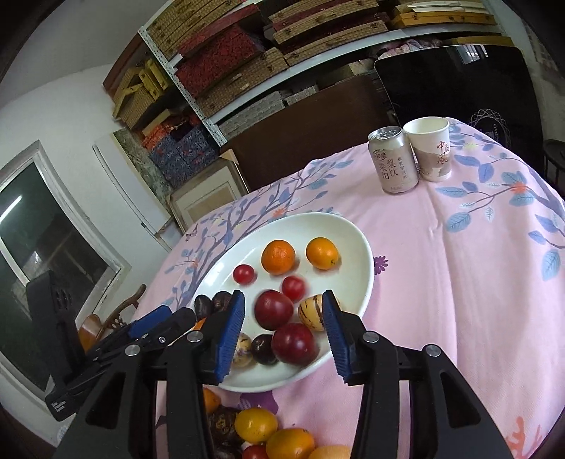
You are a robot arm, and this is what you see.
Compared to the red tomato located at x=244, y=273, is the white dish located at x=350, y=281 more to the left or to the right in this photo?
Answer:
right
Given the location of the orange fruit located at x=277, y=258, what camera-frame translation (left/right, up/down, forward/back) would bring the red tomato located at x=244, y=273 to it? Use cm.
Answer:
4.8 centimeters right; 2.3 centimeters up; 3.2 centimeters back
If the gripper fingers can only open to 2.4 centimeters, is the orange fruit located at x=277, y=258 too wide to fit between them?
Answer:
yes
